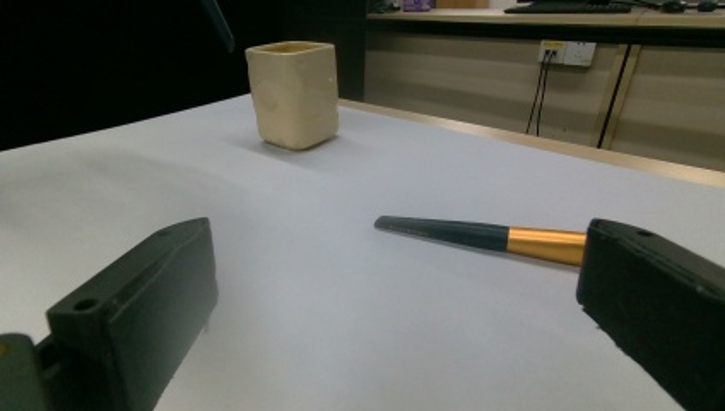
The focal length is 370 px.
Q: Which sits closer to the camera, the surface at (x=274, y=139) or the surface at (x=378, y=64), in this frame? Reply in plain English.
A: The surface at (x=274, y=139) is closer to the camera.
Q: Depth to the surface at (x=43, y=151), please. Reply in plain English.
A: 0.466 m.
Q: In this picture, how far from the camera is the surface at (x=253, y=358)? Reply in plain English.
A: That's 0.190 m.
Q: Could you estimate how far the surface at (x=491, y=28) is from the camera? Reply in plain English.
A: About 1.124 m from the camera.
